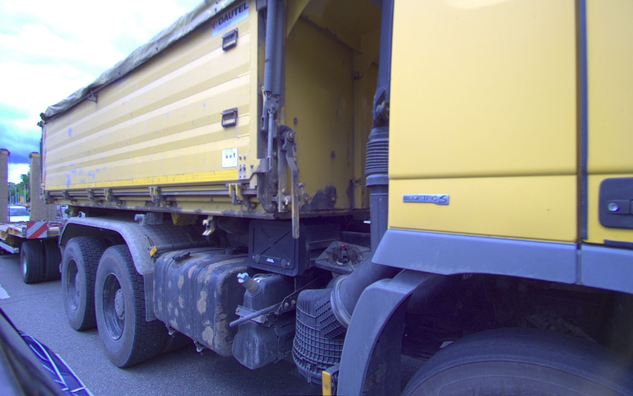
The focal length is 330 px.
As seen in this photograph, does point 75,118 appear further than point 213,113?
Yes

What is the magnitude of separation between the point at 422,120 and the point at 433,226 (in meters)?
1.61

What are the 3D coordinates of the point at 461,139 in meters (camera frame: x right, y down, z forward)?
(0.57, -0.21, 1.25)

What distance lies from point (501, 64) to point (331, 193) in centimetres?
112

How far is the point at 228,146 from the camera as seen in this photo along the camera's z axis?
2030 mm

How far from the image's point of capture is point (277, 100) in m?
1.56

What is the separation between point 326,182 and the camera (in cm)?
195

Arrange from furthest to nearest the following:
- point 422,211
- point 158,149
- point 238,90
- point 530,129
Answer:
1. point 422,211
2. point 158,149
3. point 238,90
4. point 530,129

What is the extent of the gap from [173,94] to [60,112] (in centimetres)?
310

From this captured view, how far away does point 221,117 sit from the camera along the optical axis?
2.00 m

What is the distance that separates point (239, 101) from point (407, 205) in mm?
1773

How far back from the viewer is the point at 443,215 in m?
2.68

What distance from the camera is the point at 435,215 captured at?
2.71 m

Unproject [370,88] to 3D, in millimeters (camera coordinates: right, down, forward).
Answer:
(232, -418, 1304)

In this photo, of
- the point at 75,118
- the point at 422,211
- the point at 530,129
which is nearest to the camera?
the point at 530,129

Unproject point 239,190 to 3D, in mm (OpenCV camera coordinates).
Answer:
(-364, -30, 1671)

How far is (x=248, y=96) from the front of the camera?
5.21 feet

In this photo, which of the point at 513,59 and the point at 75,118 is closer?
the point at 513,59

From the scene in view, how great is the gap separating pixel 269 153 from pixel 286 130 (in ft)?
0.50

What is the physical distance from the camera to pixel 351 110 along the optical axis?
84.6 inches

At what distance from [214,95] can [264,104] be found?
320mm

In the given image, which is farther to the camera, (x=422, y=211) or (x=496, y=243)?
(x=496, y=243)

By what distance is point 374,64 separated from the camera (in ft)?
4.33
